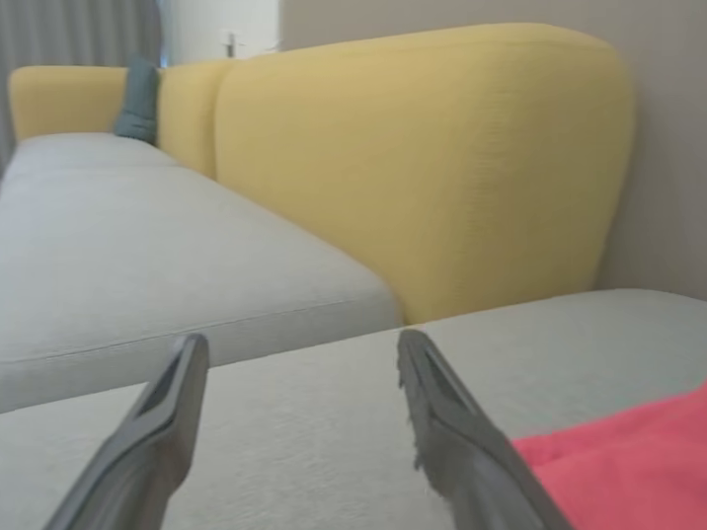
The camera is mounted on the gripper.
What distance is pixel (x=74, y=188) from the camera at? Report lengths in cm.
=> 104.3
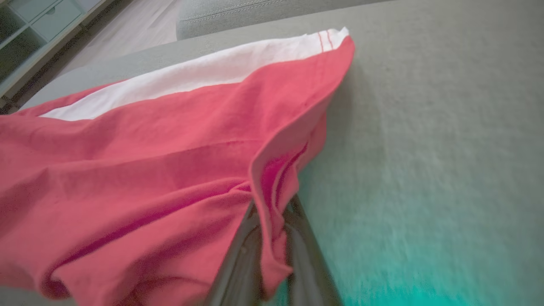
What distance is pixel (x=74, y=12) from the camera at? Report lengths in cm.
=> 161.1
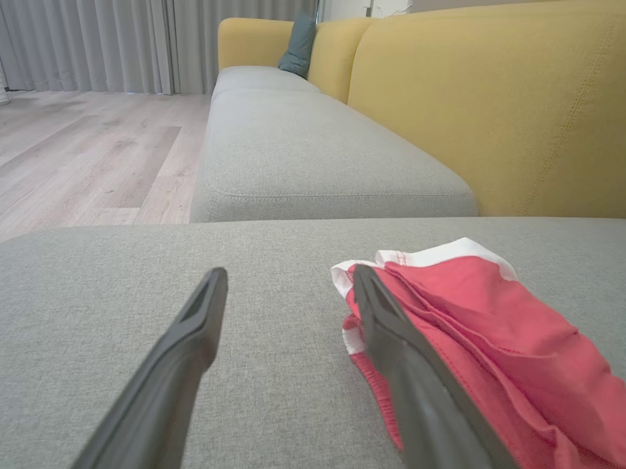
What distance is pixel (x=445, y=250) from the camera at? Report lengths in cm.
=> 23.1
